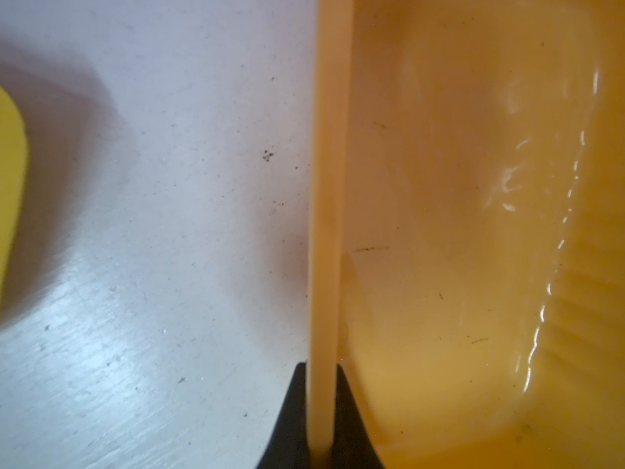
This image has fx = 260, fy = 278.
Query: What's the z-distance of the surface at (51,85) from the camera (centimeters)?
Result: The depth is 7.6 cm.
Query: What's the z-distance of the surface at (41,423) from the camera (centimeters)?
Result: Close to 9.8 cm.
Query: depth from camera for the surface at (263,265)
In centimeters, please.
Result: About 11.1 cm.
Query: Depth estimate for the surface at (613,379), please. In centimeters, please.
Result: About 12.7 cm from the camera.
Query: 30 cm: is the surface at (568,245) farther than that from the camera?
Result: No.
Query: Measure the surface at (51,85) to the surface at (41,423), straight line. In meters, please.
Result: Roughly 0.109 m.
